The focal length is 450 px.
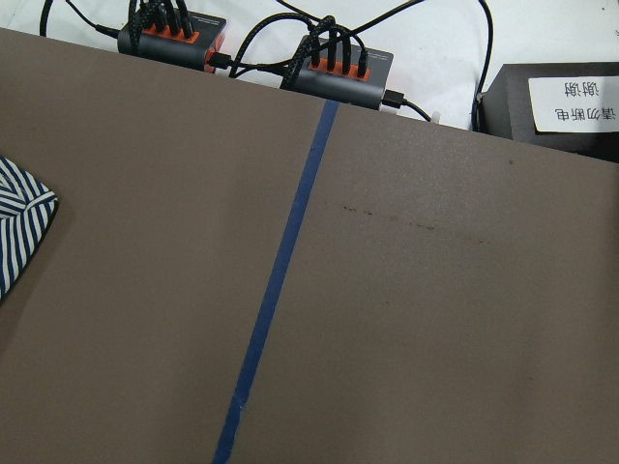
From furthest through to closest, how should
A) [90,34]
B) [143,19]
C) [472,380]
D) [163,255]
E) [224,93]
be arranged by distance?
[90,34] > [143,19] > [224,93] > [163,255] > [472,380]

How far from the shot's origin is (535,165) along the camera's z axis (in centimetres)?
31.8

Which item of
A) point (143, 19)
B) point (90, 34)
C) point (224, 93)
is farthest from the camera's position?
point (90, 34)

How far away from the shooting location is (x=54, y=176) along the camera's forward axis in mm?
335

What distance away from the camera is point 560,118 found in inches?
14.13

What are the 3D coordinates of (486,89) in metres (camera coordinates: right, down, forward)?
(0.174, -0.140, 0.441)

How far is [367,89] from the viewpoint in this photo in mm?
413

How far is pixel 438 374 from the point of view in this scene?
0.288 m

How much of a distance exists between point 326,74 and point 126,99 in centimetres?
17.9

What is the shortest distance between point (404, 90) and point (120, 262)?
1.017ft

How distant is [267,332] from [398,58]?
314 mm

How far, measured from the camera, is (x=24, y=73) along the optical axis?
0.356m

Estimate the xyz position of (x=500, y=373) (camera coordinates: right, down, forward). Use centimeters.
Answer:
(12.2, 9.2, 28.7)

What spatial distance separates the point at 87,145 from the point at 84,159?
0.012 m

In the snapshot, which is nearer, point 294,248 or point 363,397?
point 363,397

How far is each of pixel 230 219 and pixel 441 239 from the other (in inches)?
5.85

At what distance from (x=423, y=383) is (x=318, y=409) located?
6.9 centimetres

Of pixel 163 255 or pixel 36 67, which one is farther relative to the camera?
pixel 36 67

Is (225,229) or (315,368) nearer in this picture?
(315,368)

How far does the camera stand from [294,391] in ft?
0.952

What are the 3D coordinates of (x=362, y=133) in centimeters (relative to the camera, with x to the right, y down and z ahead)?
(3.8, -7.1, 33.0)

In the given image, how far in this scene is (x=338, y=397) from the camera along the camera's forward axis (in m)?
0.288

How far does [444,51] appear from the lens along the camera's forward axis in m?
0.457
